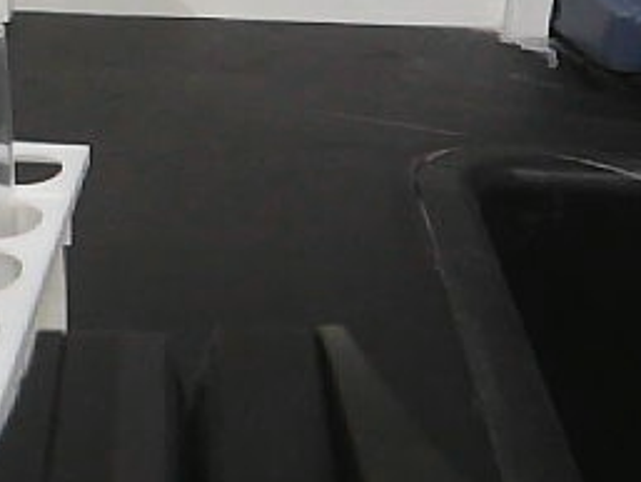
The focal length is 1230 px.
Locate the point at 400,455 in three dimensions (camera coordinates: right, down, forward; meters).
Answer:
(0.006, 0.016, 0.096)

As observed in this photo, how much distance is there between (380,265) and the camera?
515mm

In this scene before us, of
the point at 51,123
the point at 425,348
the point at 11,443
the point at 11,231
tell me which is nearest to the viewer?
the point at 11,443

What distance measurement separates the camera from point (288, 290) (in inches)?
19.47

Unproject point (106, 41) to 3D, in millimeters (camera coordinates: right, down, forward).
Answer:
(-127, -118, 723)

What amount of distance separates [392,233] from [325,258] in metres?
0.04

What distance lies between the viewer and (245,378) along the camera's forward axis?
0.11m

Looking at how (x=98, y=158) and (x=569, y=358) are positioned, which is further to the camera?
(x=569, y=358)

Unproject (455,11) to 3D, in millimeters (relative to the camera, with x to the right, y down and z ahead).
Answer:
(85, -144, 777)

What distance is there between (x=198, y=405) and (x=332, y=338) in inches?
0.64

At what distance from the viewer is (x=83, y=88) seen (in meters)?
0.66

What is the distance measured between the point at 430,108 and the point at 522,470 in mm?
290

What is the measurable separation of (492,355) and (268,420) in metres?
0.37

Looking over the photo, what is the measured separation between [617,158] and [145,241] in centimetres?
24.3

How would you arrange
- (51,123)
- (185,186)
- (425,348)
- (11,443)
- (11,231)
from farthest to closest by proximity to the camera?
(51,123) → (185,186) → (425,348) → (11,231) → (11,443)

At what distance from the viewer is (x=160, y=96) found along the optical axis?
2.155ft

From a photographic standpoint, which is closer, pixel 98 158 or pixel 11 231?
pixel 11 231

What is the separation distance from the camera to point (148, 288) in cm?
48.7

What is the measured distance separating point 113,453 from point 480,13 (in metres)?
0.71

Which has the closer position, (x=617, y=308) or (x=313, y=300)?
(x=313, y=300)

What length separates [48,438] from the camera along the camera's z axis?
9.7cm

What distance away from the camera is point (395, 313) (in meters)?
0.49

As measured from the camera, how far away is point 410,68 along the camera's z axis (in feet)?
2.33
